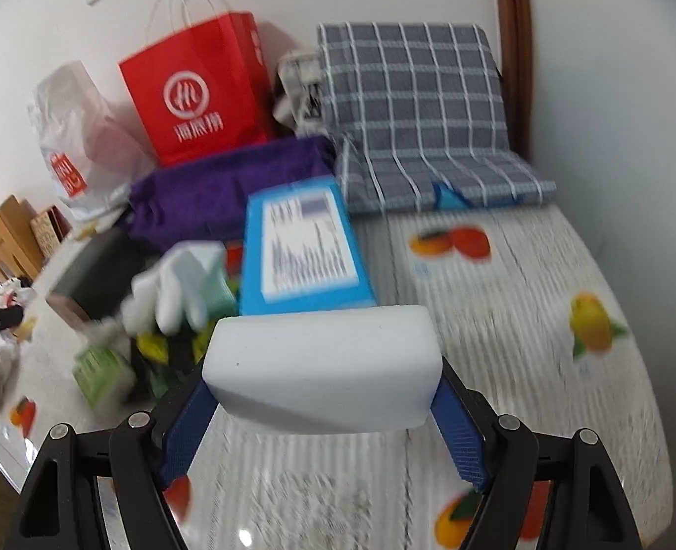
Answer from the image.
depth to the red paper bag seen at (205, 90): 399 mm.
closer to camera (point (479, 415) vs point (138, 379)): Point (479, 415).
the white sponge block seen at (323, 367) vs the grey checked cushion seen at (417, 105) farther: The grey checked cushion.
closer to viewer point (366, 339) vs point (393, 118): Point (366, 339).
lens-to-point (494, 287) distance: 244 mm.
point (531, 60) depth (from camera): 391 mm.
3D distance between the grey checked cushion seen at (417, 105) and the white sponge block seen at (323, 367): 404 mm.
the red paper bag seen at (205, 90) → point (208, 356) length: 479 mm.
